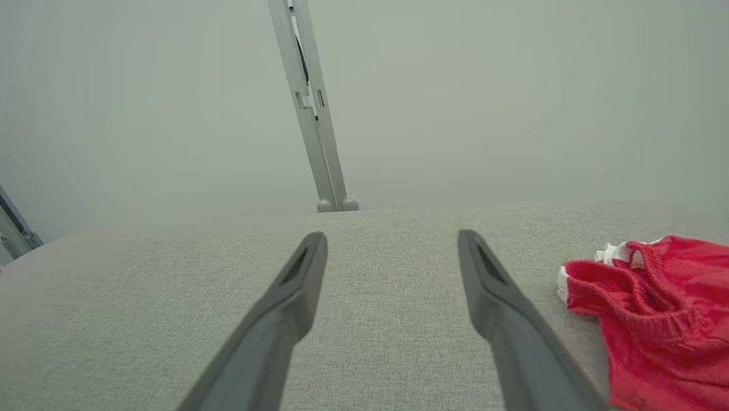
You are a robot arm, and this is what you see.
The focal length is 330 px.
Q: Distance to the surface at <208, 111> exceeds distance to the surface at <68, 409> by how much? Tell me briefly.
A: Around 21.5 inches, I think.
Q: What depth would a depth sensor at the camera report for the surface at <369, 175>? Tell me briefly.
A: 31.6 inches.
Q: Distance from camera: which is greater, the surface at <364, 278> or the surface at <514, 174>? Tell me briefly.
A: The surface at <514, 174>, I'd say.
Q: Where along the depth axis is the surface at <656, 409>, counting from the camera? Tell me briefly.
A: 6.8 inches.
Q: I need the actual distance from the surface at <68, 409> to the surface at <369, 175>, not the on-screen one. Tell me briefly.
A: Best guess: 25.6 inches.
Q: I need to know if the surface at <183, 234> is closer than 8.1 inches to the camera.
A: no
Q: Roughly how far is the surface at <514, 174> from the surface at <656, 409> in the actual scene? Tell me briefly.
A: It's about 24.6 inches.
